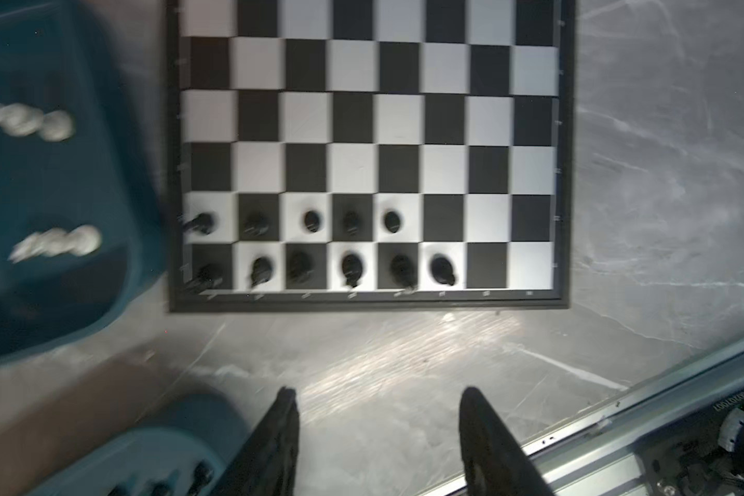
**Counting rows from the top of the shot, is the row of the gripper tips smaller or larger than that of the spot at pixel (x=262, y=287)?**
larger

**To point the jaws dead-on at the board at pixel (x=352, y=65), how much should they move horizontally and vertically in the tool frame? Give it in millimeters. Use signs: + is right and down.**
[-17, -60]

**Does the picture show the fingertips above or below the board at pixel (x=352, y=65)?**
below

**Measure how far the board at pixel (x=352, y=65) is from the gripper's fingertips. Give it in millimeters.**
232

